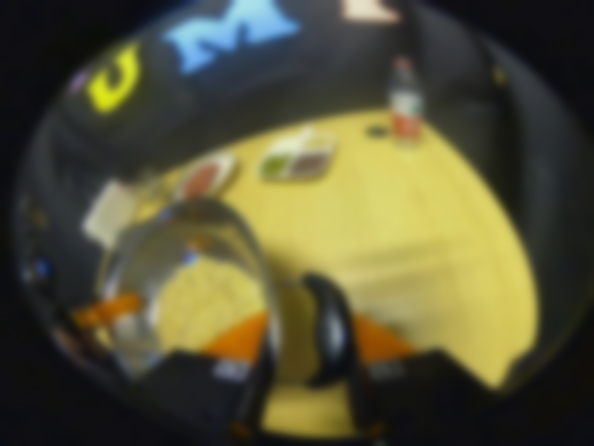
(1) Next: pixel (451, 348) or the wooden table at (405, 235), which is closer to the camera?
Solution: pixel (451, 348)
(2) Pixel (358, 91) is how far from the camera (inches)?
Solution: about 16.8 inches
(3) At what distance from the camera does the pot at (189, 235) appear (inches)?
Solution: about 8.6 inches
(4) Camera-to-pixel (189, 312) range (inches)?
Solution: about 7.6 inches
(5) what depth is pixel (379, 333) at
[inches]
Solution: about 3.6 inches
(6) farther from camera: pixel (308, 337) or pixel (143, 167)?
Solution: pixel (143, 167)
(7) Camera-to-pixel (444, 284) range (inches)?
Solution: about 7.1 inches
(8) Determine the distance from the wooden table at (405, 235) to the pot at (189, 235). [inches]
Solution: about 10.9 inches
